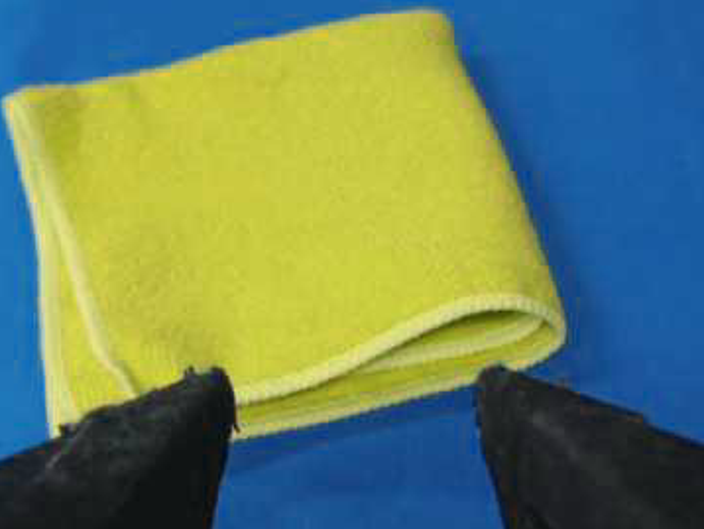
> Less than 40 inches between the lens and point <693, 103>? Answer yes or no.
Yes
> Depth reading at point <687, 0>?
About 17.4 inches
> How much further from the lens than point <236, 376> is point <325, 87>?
About 2.6 inches
